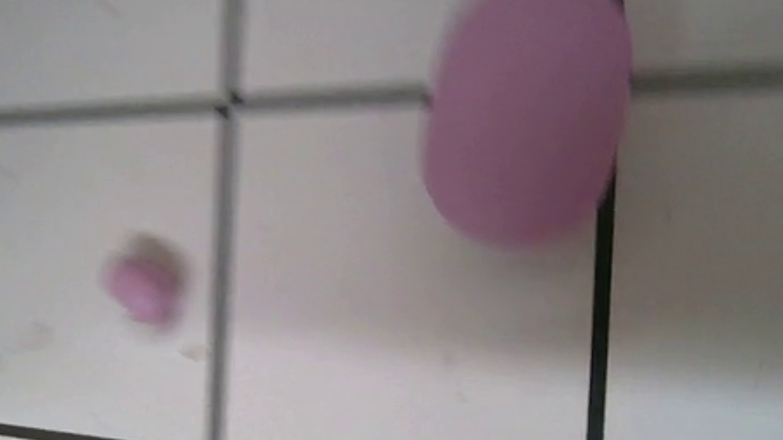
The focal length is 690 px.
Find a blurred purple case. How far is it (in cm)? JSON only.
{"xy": [529, 103], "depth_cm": 14.4}
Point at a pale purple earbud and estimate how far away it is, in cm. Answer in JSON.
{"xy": [141, 280], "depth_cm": 19.0}
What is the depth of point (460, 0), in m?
0.171
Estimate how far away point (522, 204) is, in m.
0.146
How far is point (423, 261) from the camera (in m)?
0.175
